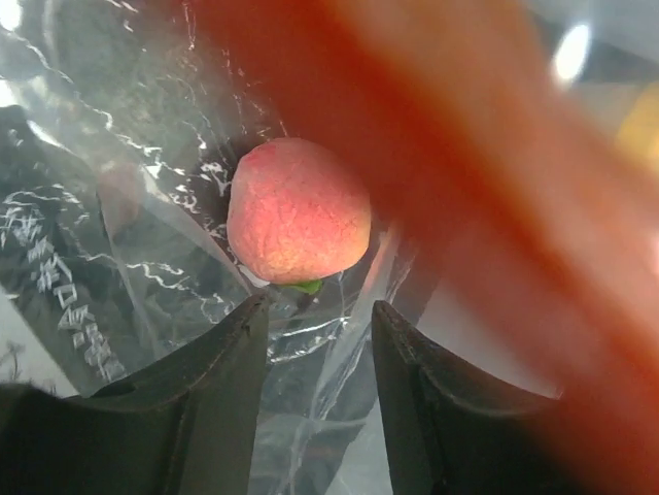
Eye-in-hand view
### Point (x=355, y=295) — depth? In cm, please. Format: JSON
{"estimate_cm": 33.5}

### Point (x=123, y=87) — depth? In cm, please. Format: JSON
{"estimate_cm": 19.8}

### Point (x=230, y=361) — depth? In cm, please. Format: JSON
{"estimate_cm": 9.2}

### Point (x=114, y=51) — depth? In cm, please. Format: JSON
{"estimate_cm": 19.3}

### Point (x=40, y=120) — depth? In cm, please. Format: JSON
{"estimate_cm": 18.0}

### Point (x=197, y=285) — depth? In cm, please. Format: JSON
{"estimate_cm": 24.3}

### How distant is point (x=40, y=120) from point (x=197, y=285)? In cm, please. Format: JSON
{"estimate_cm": 10.7}

